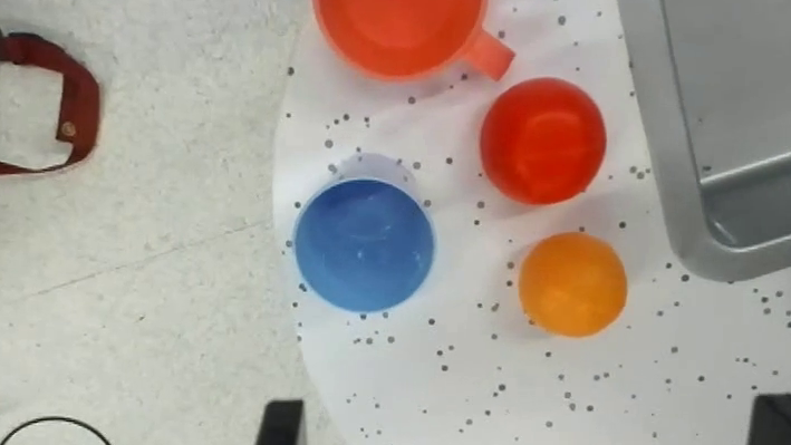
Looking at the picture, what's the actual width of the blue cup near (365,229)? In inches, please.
approximately 1.8 in

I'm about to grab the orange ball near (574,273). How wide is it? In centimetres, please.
approximately 4.1 cm

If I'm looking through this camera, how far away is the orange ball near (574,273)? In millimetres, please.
approximately 312 mm

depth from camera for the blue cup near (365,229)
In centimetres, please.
approximately 26.9 cm

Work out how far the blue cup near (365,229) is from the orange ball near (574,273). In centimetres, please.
approximately 9.0 cm

